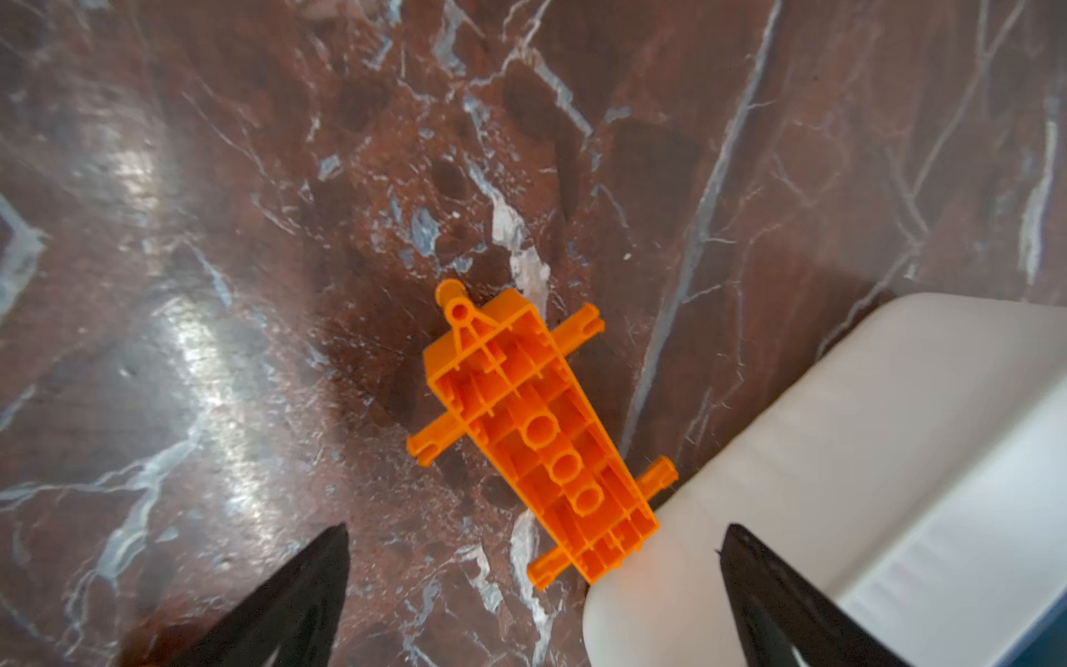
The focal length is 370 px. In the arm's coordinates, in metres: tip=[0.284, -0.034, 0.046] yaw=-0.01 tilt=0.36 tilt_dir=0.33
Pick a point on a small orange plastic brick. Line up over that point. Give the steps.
Small orange plastic brick: at (502, 381)
Spot straight below the gripper: (508, 497)
Gap right in the image ≈ 0.000 m
Gap up in the image ≈ 0.035 m
Image right, in the arm's axes = (cos(yaw), sin(yaw)) = (cos(-0.01), sin(-0.01)) = (1.000, -0.010)
Image up, in the arm's axes = (-sin(yaw), cos(yaw)) = (0.010, 1.000)
Move = gap right · image right + gap up · image up = 0.000 · (1.000, -0.010) + 0.035 · (0.010, 1.000) = (0.000, 0.035) m
Target = tip + move = (0.284, -0.034) + (0.000, 0.035) = (0.284, 0.001) m
Length of the move = √(0.000² + 0.035²) = 0.035 m
Already lined up (within 0.02 m)? 0.035 ≥ 0.02, so no
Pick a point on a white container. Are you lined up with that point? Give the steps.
White container: at (895, 476)
Spot straight below the gripper: (508, 497)
Gap right in the image ≈ 0.110 m
Gap up in the image ≈ 0.003 m
Image right, in the arm's axes = (cos(yaw), sin(yaw)) = (cos(-0.01), sin(-0.01)) = (1.000, -0.010)
Image up, in the arm's axes = (-sin(yaw), cos(yaw)) = (0.010, 1.000)
Move = gap right · image right + gap up · image up = 0.110 · (1.000, -0.010) + 0.003 · (0.010, 1.000) = (0.110, 0.002) m
Target = tip + move = (0.284, -0.034) + (0.110, 0.002) = (0.394, -0.032) m
Length of the move = √(0.110² + 0.002²) = 0.110 m
Lined up (within 0.02 m)? 0.110 ≥ 0.02, so no
